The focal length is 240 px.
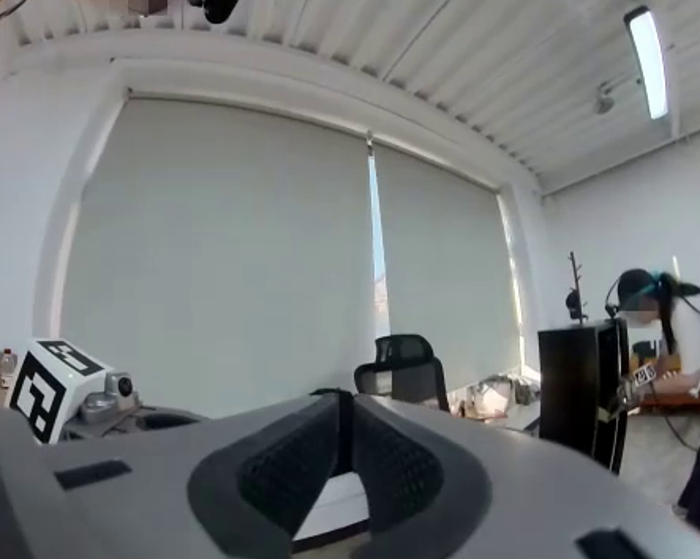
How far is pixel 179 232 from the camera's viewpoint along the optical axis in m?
1.11

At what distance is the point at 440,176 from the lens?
85.76 inches

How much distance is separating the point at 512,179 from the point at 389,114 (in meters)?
1.88

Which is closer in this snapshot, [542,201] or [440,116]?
[440,116]

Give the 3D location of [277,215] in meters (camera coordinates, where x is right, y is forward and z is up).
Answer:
(-0.436, 1.376, 0.385)

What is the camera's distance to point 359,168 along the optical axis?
173.1cm

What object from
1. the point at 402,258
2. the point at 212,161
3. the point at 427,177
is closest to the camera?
the point at 212,161

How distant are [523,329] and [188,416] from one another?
3.04m

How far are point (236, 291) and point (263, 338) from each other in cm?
29.2

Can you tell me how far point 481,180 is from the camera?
2.48 m

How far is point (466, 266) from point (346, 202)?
4.097ft

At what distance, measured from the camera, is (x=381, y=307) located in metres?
1.58

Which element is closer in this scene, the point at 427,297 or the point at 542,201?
the point at 427,297

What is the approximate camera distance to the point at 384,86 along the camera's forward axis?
1.61 metres

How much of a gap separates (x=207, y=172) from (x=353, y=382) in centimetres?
154.4

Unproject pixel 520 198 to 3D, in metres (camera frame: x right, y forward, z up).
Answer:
(2.110, 2.529, 0.998)

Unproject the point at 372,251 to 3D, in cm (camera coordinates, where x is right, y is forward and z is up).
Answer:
(15.2, 163.1, 19.0)

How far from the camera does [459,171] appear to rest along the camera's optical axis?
7.549ft

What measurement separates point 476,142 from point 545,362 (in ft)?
7.10

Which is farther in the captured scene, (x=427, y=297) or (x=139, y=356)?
(x=427, y=297)

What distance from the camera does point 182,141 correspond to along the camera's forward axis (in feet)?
3.85

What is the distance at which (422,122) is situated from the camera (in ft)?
6.03

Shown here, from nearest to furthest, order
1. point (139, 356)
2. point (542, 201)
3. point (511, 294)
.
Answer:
point (139, 356), point (511, 294), point (542, 201)
